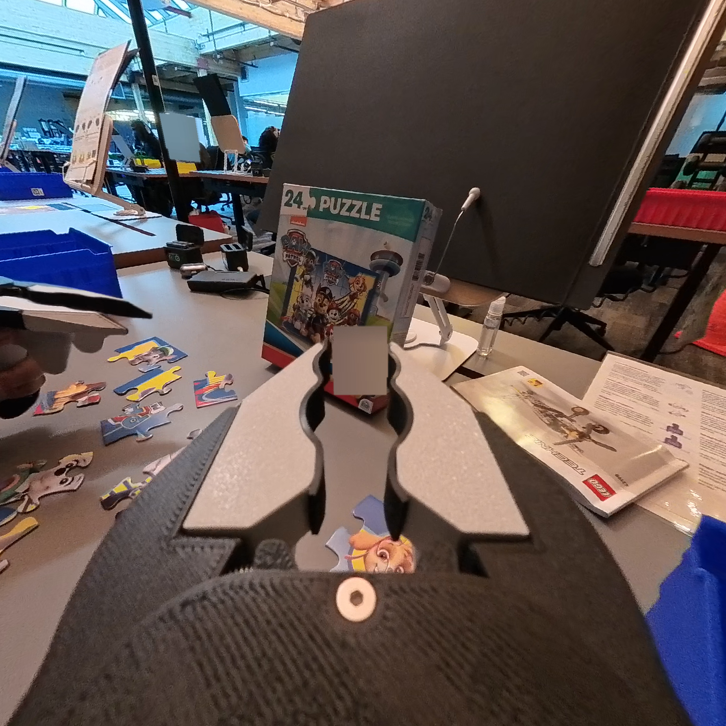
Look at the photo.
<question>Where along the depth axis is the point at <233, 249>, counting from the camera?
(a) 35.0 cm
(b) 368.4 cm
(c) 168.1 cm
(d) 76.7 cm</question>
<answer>(d) 76.7 cm</answer>
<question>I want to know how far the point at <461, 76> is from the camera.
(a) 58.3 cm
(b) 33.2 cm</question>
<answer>(b) 33.2 cm</answer>
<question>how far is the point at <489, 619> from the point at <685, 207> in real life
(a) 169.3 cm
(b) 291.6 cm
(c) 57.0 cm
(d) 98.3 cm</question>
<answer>(a) 169.3 cm</answer>
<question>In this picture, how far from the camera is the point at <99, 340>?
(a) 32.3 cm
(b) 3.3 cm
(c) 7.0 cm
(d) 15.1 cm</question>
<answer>(a) 32.3 cm</answer>
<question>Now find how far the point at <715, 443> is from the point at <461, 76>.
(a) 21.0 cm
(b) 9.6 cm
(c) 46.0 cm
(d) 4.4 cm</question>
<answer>(c) 46.0 cm</answer>
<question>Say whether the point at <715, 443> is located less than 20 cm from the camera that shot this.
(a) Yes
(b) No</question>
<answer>(b) No</answer>
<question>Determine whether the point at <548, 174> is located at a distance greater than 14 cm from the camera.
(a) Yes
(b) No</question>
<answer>(a) Yes</answer>
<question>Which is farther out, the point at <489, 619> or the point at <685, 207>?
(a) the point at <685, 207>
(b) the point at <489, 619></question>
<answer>(a) the point at <685, 207></answer>
